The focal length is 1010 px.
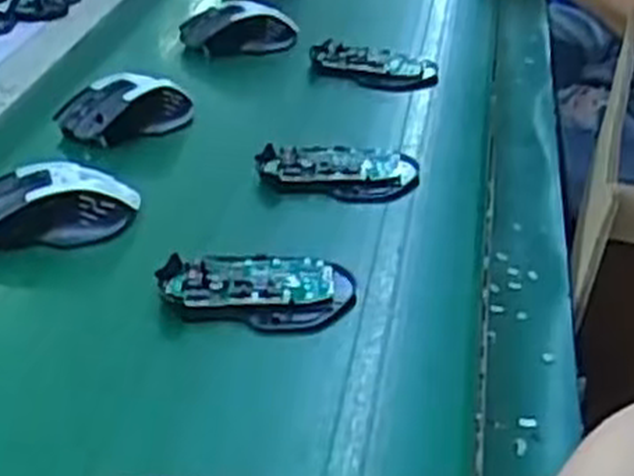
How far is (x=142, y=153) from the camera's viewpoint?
2.511 ft

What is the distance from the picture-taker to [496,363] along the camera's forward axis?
550 millimetres

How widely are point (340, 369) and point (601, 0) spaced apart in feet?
2.739

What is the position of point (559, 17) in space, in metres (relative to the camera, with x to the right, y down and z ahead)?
(0.294, -0.268, 1.221)

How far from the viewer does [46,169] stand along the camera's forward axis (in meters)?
0.680

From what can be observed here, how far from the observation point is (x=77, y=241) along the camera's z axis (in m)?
0.661

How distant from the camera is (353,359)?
0.560m

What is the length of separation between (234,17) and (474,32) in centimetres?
23.0

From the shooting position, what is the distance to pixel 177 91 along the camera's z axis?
2.696 feet

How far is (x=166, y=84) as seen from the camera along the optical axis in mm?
815

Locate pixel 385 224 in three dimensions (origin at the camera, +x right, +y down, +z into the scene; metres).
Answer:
(0.046, -0.009, 0.684)

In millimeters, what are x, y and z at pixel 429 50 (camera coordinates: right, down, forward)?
(104, -172, 924)

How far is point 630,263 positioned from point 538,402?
0.848ft

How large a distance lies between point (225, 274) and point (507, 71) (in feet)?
1.319

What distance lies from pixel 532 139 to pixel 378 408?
0.334m

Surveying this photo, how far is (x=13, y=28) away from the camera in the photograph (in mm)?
1022

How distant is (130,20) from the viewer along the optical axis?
1024mm

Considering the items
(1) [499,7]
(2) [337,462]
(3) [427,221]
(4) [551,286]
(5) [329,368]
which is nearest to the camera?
(2) [337,462]

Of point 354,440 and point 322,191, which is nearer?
point 354,440

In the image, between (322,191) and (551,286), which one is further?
(322,191)

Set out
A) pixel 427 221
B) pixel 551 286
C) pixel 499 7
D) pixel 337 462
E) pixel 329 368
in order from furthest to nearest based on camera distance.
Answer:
pixel 499 7 > pixel 427 221 > pixel 551 286 > pixel 329 368 > pixel 337 462

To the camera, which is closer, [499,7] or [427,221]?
[427,221]

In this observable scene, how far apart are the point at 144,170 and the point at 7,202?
11.5 cm
